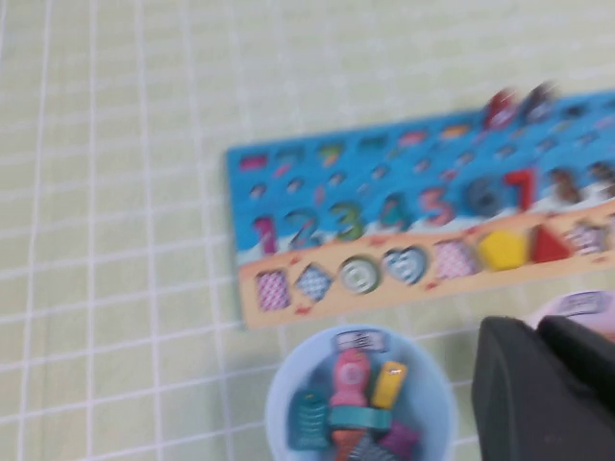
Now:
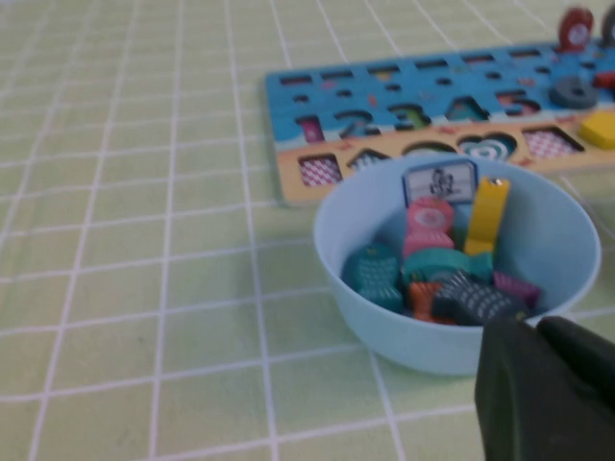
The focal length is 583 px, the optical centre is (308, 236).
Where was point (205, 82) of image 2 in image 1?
[171, 155]
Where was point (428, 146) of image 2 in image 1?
[360, 258]
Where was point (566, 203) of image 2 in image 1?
[443, 387]
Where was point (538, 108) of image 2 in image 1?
[453, 213]
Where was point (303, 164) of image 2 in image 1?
[259, 281]
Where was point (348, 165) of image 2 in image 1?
[295, 284]
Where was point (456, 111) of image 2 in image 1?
[388, 212]
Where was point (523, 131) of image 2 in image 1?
[436, 244]
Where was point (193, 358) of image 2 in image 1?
out of view
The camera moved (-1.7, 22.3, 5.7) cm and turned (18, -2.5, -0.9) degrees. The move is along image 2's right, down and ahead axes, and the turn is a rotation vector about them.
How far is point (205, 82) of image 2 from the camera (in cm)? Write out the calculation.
Same point in image 1: (171, 155)
Lens distortion: small
Without the rotation = (171, 155) rotated by (-18, 2.5, 0.9) degrees = (197, 338)
Shift in y = 338 - 82 = 256 px
Pixels from centre = 338 - 236 = 102 px
Depth = (focal length * move down - pixels from centre * move ahead) / shift = (583 * 22.3 - 102 * 5.7) / 256 = (13000.9 - 581.4) / 256 = 12419.5 / 256 = 48.5 cm
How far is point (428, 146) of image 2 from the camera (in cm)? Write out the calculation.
Same point in image 1: (360, 258)
Lens distortion: small
Without the rotation = (360, 258) rotated by (-18, 2.5, 0.9) degrees = (388, 452)
Shift in y = 452 - 146 = 306 px
Pixels from centre = 452 - 236 = 216 px
Depth = (focal length * move down - pixels from centre * move ahead) / shift = (583 * 22.3 - 216 * 5.7) / 306 = (13000.9 - 1231.2) / 306 = 11769.7 / 306 = 38.5 cm
